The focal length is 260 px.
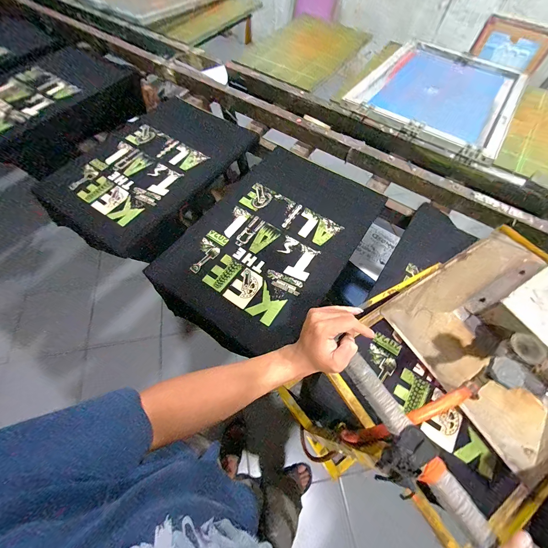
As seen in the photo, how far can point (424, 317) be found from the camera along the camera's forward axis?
1.720 ft

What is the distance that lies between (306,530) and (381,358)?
1109mm

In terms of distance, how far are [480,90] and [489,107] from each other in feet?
0.27

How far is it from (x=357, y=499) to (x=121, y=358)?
1340 millimetres

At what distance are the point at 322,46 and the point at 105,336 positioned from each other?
186.4 centimetres

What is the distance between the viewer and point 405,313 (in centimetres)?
54.8

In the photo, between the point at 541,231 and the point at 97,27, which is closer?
the point at 541,231

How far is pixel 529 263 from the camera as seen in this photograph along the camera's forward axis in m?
0.55

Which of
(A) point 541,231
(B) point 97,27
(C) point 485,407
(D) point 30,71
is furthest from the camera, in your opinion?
(B) point 97,27

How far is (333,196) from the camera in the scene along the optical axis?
80.2 cm

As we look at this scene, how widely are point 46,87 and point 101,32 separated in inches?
35.60

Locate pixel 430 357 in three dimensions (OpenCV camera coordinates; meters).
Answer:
(0.305, 0.163, 0.513)

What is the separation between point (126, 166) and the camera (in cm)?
83.2

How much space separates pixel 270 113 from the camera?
35.95 inches

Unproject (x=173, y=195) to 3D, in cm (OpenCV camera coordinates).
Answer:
(-30.7, -24.0, 80.6)

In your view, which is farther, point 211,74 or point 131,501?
point 211,74

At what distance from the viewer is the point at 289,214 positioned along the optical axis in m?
0.75

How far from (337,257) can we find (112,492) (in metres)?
0.60

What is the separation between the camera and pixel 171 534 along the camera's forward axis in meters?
0.24

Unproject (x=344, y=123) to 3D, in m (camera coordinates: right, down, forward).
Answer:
(0.245, -0.523, 0.914)

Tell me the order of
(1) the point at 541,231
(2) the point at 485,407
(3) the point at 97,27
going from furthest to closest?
(3) the point at 97,27, (1) the point at 541,231, (2) the point at 485,407

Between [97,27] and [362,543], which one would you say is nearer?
[362,543]

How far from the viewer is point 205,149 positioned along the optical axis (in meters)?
0.89
